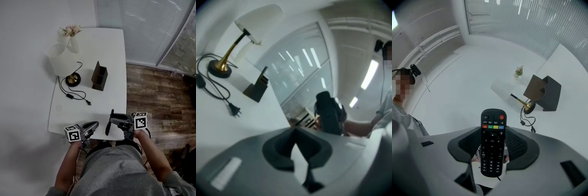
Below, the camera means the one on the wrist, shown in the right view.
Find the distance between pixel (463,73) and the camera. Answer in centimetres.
79.7 cm.

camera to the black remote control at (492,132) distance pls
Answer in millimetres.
94 mm.

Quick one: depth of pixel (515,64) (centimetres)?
82.5 cm.

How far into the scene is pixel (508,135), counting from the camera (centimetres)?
7.8 cm.

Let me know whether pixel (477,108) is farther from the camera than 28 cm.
Yes.

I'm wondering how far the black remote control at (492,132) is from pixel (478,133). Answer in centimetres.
2.6 cm.

